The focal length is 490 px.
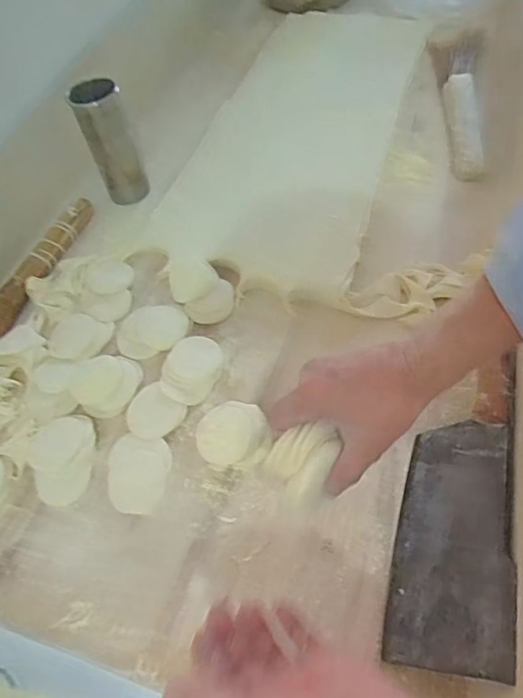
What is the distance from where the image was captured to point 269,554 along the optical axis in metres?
0.42

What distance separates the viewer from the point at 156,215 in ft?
2.26

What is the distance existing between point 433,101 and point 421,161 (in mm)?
132

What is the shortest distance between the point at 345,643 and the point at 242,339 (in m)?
0.32

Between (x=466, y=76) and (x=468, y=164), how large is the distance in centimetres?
18.2

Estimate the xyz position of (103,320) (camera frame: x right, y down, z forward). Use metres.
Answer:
(-0.192, -0.035, 0.591)

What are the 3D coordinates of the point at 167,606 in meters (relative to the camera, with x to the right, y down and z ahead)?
(-0.079, 0.218, 0.413)

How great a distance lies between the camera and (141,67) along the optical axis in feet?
2.47

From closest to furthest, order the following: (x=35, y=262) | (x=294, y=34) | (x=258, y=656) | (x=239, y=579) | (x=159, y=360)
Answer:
(x=258, y=656) → (x=239, y=579) → (x=159, y=360) → (x=35, y=262) → (x=294, y=34)

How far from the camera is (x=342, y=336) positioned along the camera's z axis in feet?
1.82

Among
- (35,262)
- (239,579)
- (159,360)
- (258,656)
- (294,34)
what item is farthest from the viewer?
(294,34)

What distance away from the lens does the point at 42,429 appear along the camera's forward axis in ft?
1.67

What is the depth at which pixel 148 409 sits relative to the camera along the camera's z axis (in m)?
0.51

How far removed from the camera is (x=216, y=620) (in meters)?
0.32

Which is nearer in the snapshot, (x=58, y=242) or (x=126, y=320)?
(x=126, y=320)

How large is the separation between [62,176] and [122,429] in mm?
435

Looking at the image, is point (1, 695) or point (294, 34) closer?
point (1, 695)

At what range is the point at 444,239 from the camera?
0.60m

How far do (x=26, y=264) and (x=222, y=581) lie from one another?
1.491 feet

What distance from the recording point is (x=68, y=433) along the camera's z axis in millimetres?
506

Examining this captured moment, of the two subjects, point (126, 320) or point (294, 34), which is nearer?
point (126, 320)

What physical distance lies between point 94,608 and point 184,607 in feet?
0.26

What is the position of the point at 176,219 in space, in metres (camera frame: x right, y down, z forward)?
(-0.120, -0.182, 0.689)
